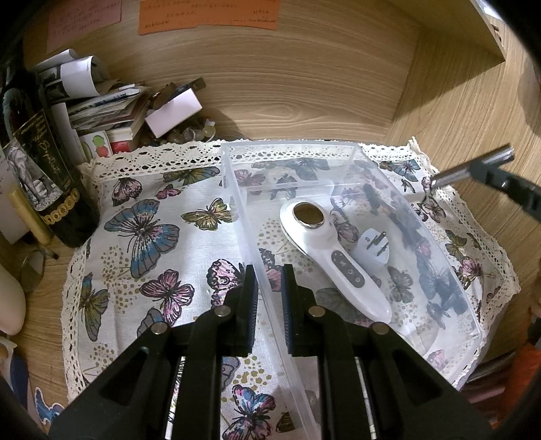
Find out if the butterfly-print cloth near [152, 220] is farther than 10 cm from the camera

Yes.

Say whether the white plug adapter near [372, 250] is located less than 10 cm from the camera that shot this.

No.

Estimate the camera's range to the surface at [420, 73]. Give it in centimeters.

The surface at [420, 73] sits about 27 cm away.

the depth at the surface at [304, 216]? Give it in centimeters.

About 19 cm from the camera.

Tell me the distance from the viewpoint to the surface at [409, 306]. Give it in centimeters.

Around 17 cm.

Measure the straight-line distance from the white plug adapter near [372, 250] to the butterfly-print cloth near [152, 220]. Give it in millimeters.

That's roughly 229 mm.

